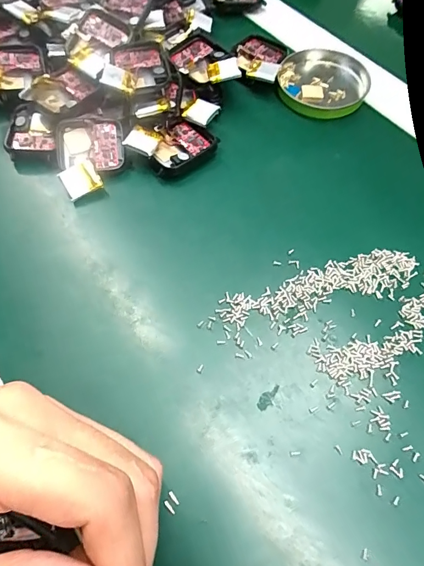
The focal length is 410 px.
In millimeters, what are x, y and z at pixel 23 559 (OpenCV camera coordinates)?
(-53, 77, 114)

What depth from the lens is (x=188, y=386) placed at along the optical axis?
0.200m

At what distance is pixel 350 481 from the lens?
7.14 inches

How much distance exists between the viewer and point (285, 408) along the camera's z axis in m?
0.197

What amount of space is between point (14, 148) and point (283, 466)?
0.805ft

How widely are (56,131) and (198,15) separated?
155 mm

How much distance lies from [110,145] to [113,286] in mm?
96

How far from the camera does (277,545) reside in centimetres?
17.1

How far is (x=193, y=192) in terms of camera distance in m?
0.261

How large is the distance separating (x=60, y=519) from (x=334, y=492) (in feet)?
0.400

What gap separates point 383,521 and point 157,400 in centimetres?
11.1

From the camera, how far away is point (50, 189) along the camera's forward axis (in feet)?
0.854

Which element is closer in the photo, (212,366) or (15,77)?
(212,366)

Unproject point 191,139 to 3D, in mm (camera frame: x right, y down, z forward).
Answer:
(-14, -94, 268)

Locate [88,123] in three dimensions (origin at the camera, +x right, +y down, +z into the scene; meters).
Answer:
(-0.079, -0.102, 0.262)

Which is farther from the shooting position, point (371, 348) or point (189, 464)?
point (371, 348)

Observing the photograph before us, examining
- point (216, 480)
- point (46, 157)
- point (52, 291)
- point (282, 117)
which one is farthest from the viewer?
point (282, 117)

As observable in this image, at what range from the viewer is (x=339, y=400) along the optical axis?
19.8cm

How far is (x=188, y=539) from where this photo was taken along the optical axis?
17.2cm

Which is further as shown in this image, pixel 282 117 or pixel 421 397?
pixel 282 117

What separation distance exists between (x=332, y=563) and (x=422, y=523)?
0.139 feet

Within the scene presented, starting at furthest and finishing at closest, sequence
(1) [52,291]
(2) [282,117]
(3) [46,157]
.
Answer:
1. (2) [282,117]
2. (3) [46,157]
3. (1) [52,291]

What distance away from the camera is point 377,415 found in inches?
7.65
